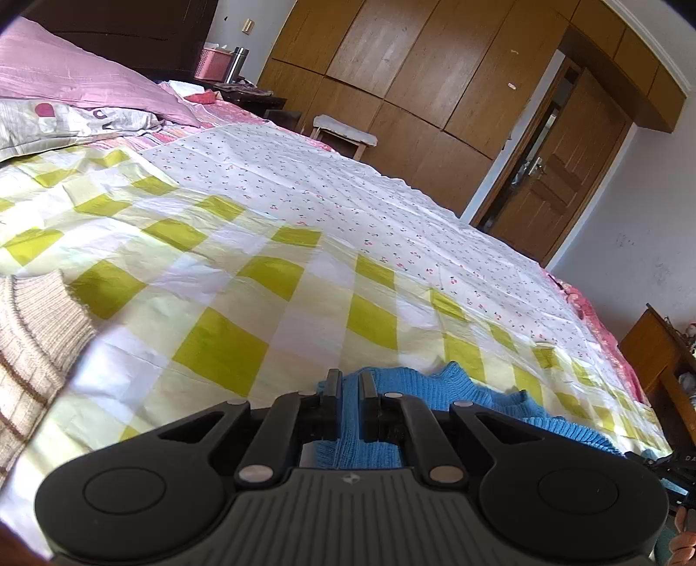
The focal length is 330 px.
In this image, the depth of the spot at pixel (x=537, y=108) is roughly 204.2 cm.
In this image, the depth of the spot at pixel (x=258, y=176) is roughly 56.0 cm.
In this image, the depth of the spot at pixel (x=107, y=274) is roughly 20.8 cm.
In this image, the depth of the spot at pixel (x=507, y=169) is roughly 236.9 cm.
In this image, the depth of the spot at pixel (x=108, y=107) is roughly 41.7 cm.
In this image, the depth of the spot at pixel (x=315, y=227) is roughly 46.2 cm.
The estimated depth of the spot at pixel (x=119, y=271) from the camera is 21.7 cm.
